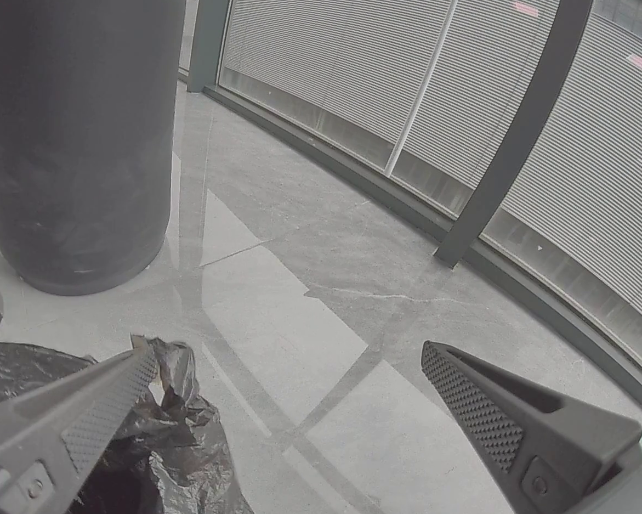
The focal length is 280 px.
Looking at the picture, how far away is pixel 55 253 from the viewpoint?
0.277m

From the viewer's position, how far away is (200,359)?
37.5 centimetres

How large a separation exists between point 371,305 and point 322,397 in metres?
0.215

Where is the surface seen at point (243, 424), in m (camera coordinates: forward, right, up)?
(0.332, -0.092, -0.217)

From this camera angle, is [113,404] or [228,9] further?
[228,9]

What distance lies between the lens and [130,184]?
306 mm

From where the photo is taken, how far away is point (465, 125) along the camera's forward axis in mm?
704

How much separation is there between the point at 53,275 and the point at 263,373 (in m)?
0.340

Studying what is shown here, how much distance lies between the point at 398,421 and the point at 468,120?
74.4cm

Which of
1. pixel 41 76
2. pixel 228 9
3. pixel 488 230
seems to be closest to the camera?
pixel 41 76

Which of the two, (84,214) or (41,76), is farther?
(84,214)

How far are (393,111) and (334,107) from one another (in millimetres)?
235

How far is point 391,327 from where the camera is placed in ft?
1.740

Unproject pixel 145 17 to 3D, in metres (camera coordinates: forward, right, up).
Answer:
(0.186, -0.176, 0.240)

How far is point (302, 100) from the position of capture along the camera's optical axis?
1.009 metres

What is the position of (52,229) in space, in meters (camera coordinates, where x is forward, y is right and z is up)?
(0.253, -0.328, 0.020)

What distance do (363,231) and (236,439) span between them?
1.855 ft

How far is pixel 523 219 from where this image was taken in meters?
0.702

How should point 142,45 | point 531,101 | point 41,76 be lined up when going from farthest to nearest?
point 531,101 → point 142,45 → point 41,76

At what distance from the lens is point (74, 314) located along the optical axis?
0.334 meters

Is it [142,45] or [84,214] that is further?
[84,214]

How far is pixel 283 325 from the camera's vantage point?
46.5 centimetres

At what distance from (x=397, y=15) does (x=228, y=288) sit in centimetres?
89.8
